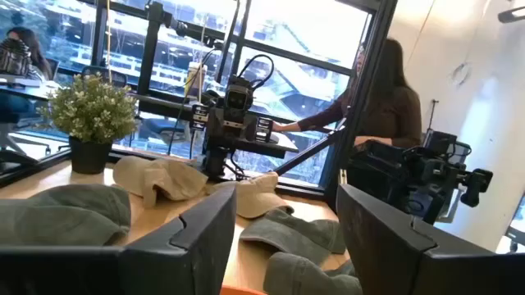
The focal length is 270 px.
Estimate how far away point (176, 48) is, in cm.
188.5
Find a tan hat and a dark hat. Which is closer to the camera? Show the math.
Tan hat: at (165, 176), depth ≈ 56.1 cm
Dark hat: at (296, 278), depth ≈ 35.5 cm
Comparison: 35.5 < 56.1
Closer: dark hat
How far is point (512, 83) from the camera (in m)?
2.89
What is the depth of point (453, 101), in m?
3.00
